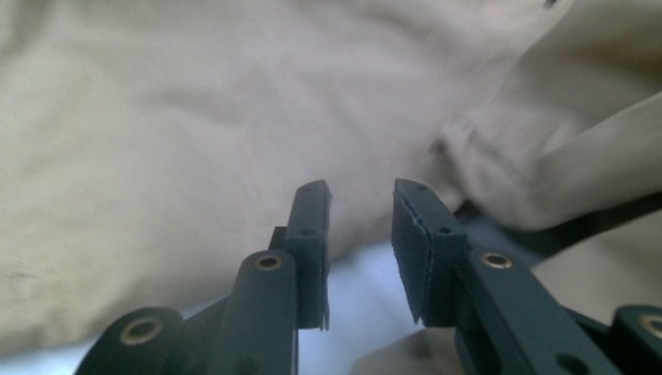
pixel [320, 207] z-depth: 9 cm
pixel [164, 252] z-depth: 14 cm
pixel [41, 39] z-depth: 20 cm
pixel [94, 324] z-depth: 12 cm
